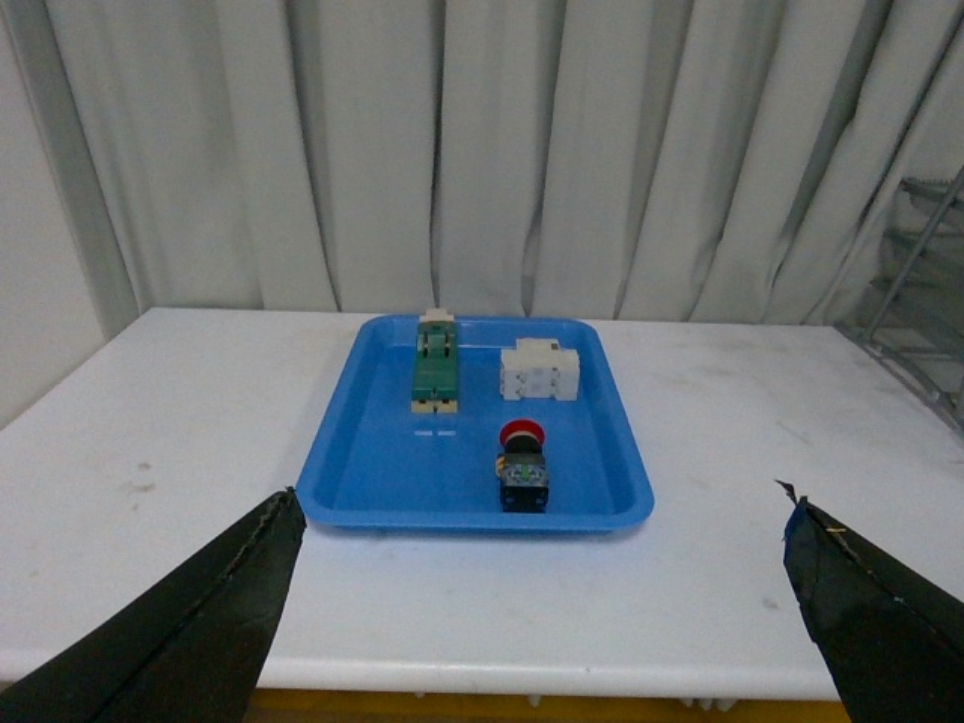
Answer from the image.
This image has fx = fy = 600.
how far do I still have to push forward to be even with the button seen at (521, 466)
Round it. approximately 28 centimetres
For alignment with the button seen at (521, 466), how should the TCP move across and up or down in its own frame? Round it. 2 centimetres right, 22 centimetres down
